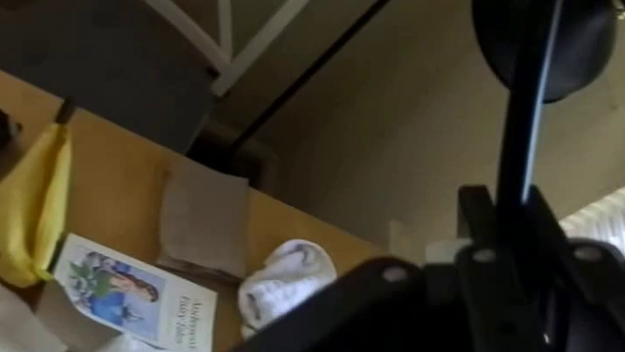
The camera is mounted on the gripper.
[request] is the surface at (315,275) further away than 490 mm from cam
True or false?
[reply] True
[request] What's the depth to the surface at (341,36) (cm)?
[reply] Somewhere near 165.8 cm.
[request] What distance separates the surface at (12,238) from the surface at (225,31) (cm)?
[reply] ~86.3 cm
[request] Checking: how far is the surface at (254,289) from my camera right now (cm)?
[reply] The surface at (254,289) sits about 88.8 cm away.
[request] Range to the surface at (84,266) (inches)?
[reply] The camera is 30.7 in from the surface at (84,266).
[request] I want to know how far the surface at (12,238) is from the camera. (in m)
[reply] Depth: 0.722 m.
